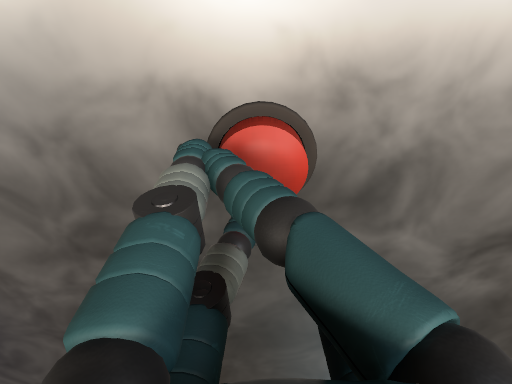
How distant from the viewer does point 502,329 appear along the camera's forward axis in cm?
26.5

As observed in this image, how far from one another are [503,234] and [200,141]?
228mm

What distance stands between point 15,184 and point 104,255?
0.245 feet

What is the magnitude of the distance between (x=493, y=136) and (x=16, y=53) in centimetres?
26.7

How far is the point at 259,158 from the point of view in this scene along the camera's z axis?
5.78 inches

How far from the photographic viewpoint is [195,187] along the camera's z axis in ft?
0.292

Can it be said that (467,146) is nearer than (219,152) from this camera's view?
No

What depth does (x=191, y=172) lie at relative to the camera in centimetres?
9.5

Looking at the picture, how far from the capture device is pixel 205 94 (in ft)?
0.502

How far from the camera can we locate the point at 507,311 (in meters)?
0.251

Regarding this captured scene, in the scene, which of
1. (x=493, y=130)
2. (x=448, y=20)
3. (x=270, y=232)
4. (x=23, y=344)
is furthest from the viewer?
(x=23, y=344)

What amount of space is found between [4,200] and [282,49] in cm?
20.4

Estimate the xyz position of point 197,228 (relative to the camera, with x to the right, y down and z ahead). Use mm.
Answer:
(-17, 10, 80)

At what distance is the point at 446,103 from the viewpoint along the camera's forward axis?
0.512 ft

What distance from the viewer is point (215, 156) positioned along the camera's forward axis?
0.105 metres

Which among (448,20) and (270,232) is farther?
(448,20)

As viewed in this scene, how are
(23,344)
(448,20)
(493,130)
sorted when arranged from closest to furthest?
(448,20), (493,130), (23,344)

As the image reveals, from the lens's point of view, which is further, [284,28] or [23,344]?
[23,344]

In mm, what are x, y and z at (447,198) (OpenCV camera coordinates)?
(129, 4, 189)

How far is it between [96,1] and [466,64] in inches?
7.34

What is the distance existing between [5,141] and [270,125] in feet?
0.520

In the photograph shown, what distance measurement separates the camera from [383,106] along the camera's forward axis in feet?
0.514

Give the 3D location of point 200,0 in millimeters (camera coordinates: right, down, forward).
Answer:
(-26, -90, 131)
